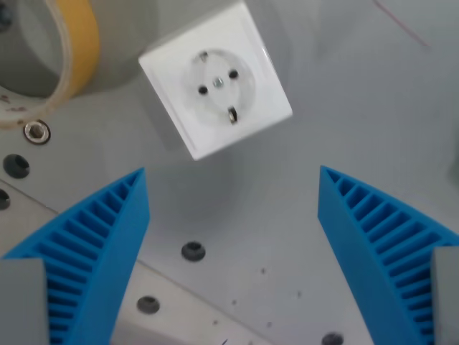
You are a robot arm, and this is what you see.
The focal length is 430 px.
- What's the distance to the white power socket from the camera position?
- 9.5in
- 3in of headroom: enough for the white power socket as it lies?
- Yes
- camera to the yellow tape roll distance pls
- 8.8in
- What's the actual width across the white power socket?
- 2.4in
